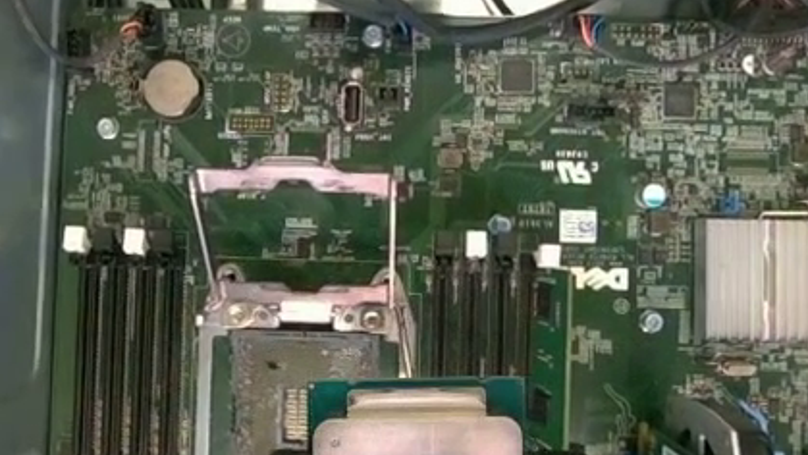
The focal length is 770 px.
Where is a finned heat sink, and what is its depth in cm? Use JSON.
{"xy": [766, 278], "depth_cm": 25.5}
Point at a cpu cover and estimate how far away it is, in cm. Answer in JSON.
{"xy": [249, 180], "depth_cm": 22.2}
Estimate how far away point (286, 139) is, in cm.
27.4
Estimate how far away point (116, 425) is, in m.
0.266
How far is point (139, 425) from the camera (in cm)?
26.6
